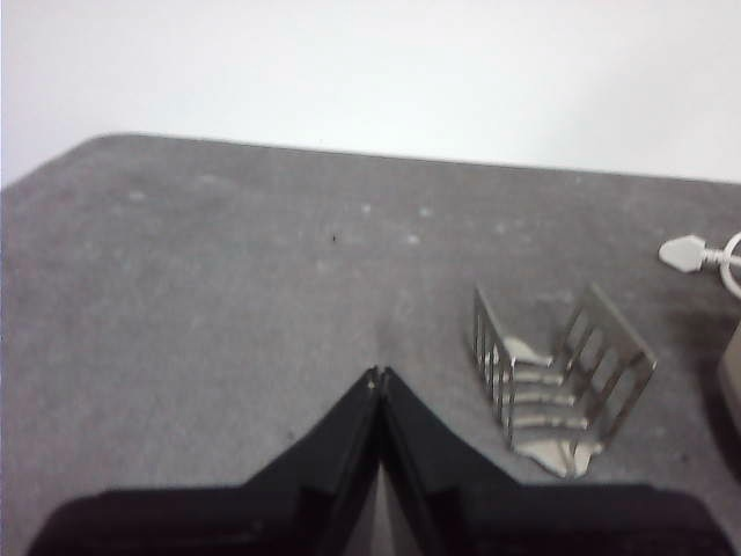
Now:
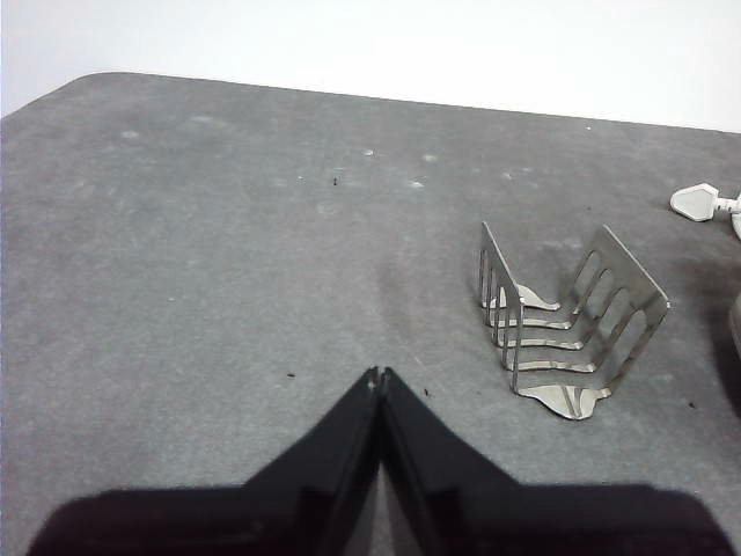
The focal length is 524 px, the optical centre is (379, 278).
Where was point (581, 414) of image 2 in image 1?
[577, 470]
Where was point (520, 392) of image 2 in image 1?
[516, 448]
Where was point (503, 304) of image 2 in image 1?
[496, 360]
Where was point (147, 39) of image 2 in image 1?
[155, 104]
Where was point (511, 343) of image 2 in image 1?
[506, 398]
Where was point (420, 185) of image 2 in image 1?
[417, 241]
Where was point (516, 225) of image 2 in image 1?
[510, 278]
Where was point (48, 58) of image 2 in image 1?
[58, 121]
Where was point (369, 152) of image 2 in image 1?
[367, 208]
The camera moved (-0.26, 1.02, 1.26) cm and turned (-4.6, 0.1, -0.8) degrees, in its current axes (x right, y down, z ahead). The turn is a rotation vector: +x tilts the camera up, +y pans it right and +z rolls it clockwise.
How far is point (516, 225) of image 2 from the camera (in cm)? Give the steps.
Same point in image 1: (510, 278)
Lens distortion: small
Without the rotation = (510, 278) rotated by (4.6, -0.1, 0.8) degrees = (510, 238)
Disparity in y = 238 - 225 = 13 px
Pixels from centre = 238 - 278 = -40 px
Depth = (focal length * move down - pixels from centre * move ahead) / disparity = (524 * 1.02 - (-40) * 1.26) / 13 = (534.48 - (-50.4)) / 13 = 584.88 / 13 = 45.0 cm
